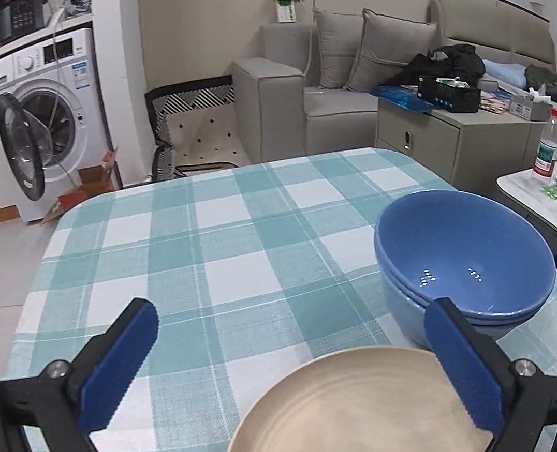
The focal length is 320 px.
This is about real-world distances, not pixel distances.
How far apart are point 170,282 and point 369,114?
44.37 inches

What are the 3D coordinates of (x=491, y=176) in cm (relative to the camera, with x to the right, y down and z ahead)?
(62.9, -13.9, 78.0)

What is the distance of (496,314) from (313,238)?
26.2 centimetres

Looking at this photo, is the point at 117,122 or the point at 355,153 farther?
the point at 117,122

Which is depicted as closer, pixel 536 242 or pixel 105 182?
pixel 536 242

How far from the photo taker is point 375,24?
1.21 m

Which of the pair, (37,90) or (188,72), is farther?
(188,72)

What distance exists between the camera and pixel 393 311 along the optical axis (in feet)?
0.77

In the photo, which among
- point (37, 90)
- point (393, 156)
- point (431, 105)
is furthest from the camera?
point (37, 90)

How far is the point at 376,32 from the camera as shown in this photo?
123.8 cm

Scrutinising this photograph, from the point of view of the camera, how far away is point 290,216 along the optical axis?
0.45 m

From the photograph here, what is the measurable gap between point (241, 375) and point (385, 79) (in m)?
1.54

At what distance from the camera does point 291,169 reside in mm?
568

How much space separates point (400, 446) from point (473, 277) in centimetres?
18.3

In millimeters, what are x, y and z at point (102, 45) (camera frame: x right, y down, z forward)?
(-728, -716, 991)

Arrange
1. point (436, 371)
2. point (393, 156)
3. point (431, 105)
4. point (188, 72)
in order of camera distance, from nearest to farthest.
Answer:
point (436, 371) < point (393, 156) < point (431, 105) < point (188, 72)

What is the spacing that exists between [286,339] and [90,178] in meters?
1.28

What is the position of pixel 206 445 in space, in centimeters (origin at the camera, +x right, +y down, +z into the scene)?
(-5.6, 16.8, 19.5)

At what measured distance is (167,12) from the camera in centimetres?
137.8

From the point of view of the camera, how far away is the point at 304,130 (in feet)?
3.96

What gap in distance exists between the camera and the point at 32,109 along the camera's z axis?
3.253 feet

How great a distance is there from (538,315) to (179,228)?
47.3cm

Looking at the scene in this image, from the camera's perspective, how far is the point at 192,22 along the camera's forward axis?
144.6 cm
